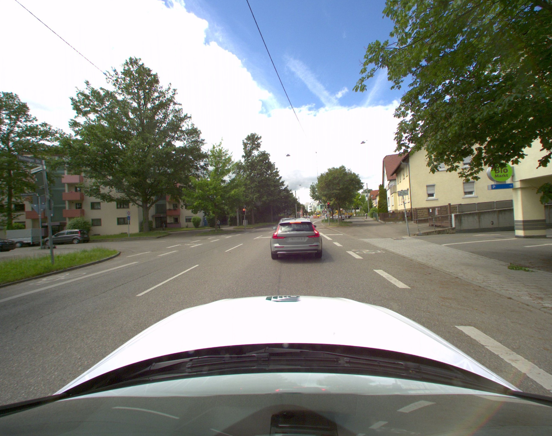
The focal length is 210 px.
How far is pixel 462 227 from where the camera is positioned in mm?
13393

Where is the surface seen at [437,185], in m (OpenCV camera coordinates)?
(17.73, -3.56, 22.42)

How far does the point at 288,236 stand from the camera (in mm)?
6973

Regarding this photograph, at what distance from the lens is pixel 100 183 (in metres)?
31.0

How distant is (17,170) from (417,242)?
37.8 m

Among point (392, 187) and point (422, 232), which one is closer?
point (422, 232)

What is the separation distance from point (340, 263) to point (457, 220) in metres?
12.0

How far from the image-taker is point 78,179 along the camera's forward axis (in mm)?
33790

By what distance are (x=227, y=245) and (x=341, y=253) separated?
754 cm

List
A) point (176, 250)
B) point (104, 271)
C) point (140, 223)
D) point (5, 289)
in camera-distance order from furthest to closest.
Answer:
point (140, 223) > point (176, 250) > point (104, 271) > point (5, 289)

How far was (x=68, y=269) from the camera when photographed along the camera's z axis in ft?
26.1

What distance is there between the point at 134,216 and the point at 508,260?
140ft

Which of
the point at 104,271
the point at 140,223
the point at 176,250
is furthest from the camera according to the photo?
the point at 140,223

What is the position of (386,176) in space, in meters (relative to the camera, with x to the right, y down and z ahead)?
(24.40, -9.10, 45.46)

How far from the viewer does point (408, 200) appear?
25595 millimetres

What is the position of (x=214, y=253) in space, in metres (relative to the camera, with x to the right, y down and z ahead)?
(-2.98, 1.70, 10.20)

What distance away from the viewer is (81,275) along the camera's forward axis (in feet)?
23.3

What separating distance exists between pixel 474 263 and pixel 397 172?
97.2 ft

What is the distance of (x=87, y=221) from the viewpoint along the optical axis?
34484mm

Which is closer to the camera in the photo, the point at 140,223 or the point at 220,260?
the point at 220,260

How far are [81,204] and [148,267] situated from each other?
1517 inches

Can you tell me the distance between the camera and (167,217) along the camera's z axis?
41.9m

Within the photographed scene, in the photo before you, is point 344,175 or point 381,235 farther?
point 344,175
